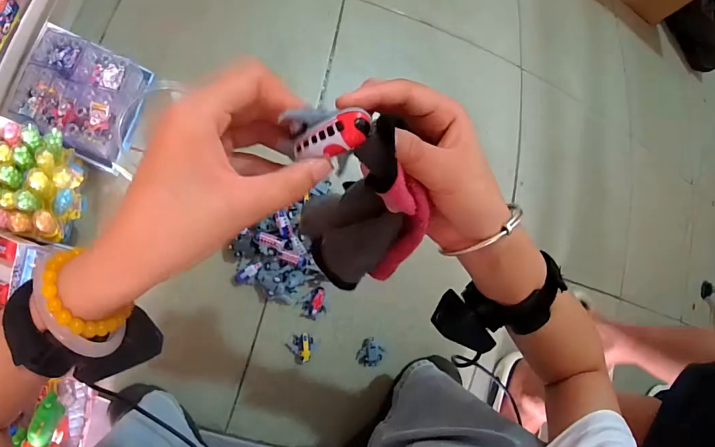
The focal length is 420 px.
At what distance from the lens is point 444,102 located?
0.23 meters

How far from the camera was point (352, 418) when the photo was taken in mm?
628

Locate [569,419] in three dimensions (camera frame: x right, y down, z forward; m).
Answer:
(0.184, 0.152, 0.281)

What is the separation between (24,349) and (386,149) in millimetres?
220

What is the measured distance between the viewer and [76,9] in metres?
0.56

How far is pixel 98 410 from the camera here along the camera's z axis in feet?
1.61

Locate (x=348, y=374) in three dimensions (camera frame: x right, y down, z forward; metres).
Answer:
(-0.005, 0.238, 0.633)

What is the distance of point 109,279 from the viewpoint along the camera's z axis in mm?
169

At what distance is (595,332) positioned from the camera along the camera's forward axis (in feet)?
1.00

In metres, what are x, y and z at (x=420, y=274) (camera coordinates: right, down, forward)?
(0.107, 0.083, 0.685)

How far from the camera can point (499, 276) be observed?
274mm

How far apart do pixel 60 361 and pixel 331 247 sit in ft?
0.61

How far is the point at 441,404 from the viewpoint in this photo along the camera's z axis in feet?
1.47

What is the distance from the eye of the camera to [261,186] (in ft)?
0.61
